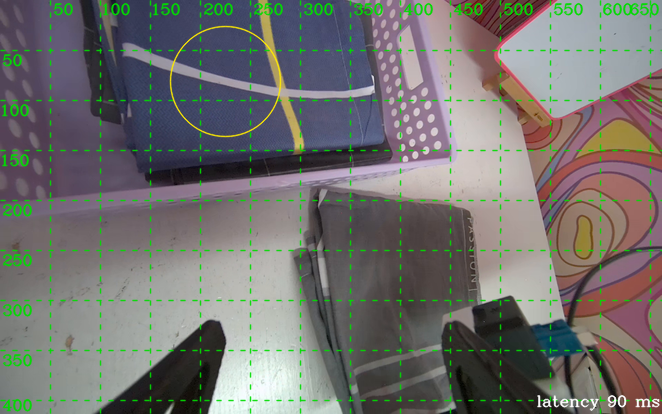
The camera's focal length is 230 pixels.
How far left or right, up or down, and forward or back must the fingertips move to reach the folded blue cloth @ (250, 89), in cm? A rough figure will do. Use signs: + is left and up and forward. [6, 8, 14]
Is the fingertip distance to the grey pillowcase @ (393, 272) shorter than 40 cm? Yep
